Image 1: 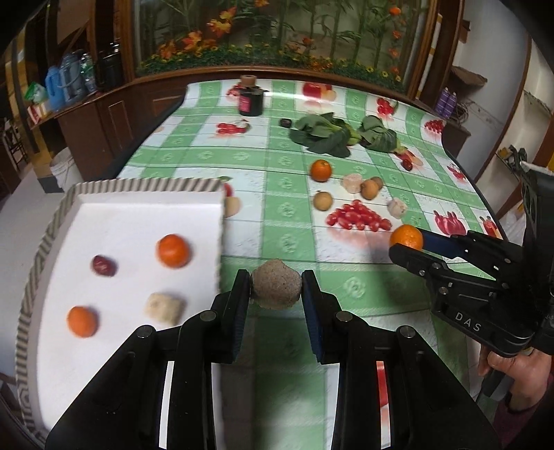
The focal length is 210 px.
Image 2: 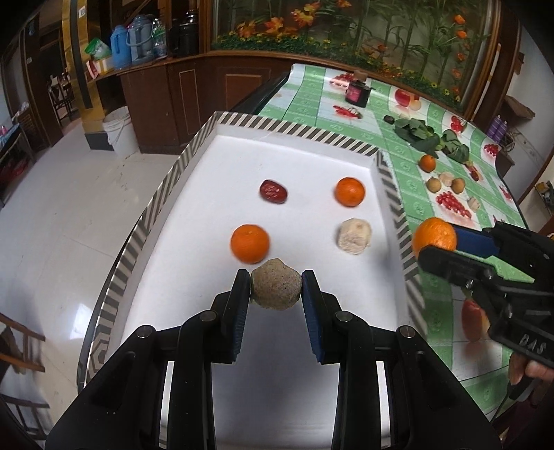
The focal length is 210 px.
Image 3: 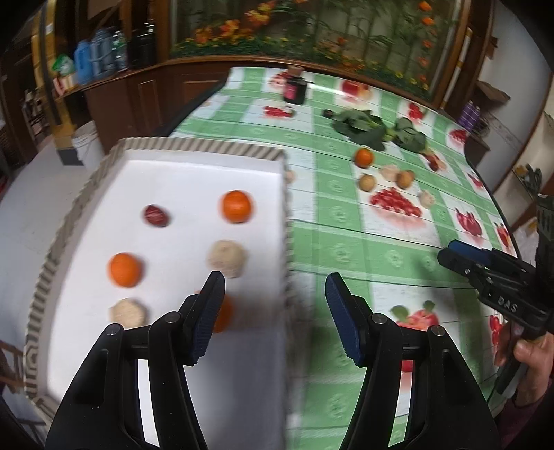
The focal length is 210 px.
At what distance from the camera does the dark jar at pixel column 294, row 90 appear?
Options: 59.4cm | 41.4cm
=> 41.4cm
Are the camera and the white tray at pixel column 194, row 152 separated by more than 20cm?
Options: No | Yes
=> Yes
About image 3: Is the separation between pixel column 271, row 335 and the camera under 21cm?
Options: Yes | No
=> Yes
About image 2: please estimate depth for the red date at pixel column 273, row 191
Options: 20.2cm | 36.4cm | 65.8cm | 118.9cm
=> 20.2cm
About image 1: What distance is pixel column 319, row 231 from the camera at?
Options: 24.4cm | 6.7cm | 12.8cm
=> 24.4cm
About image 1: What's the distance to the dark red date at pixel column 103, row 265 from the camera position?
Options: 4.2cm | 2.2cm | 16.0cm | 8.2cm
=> 16.0cm
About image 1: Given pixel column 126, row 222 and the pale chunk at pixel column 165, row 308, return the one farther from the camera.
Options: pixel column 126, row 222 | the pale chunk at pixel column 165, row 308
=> pixel column 126, row 222
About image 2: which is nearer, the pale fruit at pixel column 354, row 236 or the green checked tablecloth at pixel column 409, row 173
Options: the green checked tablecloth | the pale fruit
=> the pale fruit
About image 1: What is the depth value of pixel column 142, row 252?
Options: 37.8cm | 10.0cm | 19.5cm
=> 19.5cm
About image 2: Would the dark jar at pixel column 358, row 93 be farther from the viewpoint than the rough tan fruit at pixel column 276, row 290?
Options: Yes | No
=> Yes
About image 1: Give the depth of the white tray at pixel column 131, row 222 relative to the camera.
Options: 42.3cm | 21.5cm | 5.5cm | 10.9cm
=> 21.5cm
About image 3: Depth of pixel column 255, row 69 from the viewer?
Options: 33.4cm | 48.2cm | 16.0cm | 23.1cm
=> 48.2cm
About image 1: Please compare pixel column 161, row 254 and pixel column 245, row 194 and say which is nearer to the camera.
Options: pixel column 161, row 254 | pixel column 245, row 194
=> pixel column 161, row 254
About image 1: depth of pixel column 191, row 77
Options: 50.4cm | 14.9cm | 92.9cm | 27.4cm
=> 92.9cm
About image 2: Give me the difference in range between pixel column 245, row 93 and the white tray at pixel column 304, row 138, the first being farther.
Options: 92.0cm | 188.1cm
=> 92.0cm
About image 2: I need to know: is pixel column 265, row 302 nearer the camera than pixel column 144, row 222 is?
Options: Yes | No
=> Yes
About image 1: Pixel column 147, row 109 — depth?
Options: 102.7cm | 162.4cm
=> 102.7cm
